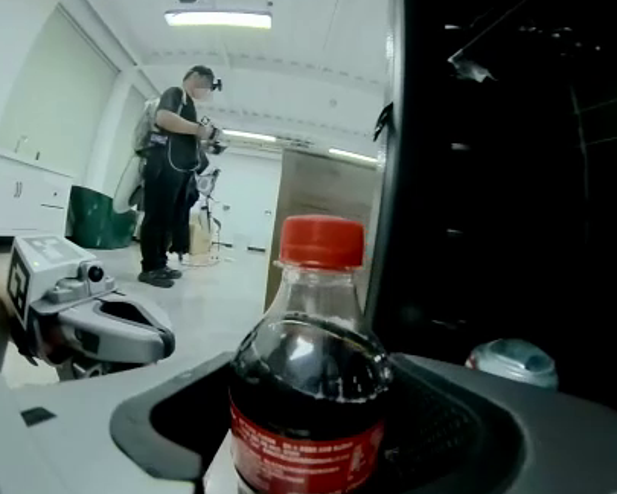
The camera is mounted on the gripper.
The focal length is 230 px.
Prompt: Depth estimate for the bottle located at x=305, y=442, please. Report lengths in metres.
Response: 0.072 m.

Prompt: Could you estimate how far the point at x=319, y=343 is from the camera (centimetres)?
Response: Somewhere near 8.5 cm.

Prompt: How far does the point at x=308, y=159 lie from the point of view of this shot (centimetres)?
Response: Roughly 75.6 cm.

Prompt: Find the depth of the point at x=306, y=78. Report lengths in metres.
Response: Around 3.160 m.

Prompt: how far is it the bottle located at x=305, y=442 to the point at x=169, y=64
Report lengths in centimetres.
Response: Approximately 478.2 cm.

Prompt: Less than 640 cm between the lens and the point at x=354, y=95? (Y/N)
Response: Y.

